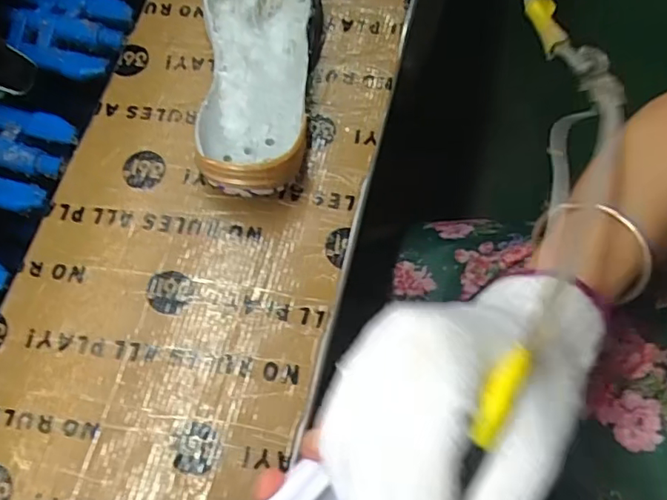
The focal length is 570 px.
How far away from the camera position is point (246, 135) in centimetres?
42.1

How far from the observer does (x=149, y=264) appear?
16.16 inches

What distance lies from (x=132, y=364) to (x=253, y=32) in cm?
27.4

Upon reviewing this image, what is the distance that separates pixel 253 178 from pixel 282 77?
110mm

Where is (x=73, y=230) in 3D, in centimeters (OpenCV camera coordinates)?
(-19.7, -1.5, 41.4)

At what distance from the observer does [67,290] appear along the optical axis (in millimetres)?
400

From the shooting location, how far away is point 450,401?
0.21m

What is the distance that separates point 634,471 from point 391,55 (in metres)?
0.34

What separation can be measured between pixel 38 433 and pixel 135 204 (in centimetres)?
17.3

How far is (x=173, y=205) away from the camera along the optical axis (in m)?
0.42

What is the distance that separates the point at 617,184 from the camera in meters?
0.35

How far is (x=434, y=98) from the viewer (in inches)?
49.26

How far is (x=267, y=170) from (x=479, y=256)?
0.827 ft

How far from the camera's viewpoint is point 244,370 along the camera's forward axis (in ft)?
1.28

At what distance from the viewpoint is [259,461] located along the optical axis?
37.4 centimetres

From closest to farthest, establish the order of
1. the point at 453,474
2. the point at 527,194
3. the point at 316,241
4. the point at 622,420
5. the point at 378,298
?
the point at 453,474
the point at 622,420
the point at 316,241
the point at 378,298
the point at 527,194

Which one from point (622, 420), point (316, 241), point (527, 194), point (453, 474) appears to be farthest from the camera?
point (527, 194)

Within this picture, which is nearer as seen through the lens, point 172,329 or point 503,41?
point 172,329

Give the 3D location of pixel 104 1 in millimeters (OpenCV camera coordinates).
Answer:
(-224, -245, 527)

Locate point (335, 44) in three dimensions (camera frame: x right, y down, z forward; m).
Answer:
(0.001, -0.177, 0.481)

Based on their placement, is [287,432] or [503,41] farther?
[503,41]

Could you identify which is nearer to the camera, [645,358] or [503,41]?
[645,358]

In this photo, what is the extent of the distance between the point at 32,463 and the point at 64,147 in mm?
264
